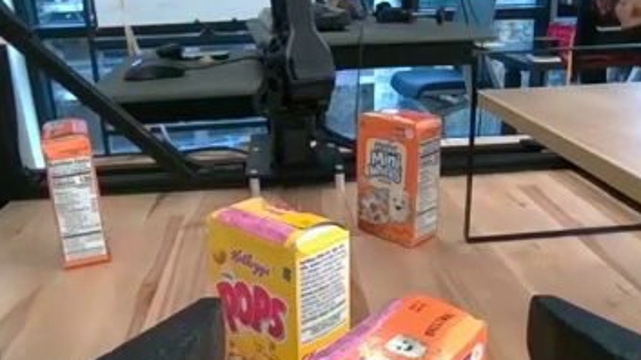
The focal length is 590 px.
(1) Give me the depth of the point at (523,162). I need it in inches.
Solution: 31.3
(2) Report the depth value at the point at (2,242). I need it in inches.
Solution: 24.1
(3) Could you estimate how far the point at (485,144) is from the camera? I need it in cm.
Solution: 86.4
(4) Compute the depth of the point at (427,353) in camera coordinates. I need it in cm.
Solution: 19.5
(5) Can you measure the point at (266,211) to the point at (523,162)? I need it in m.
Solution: 0.566
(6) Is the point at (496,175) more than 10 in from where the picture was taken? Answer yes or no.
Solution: Yes.
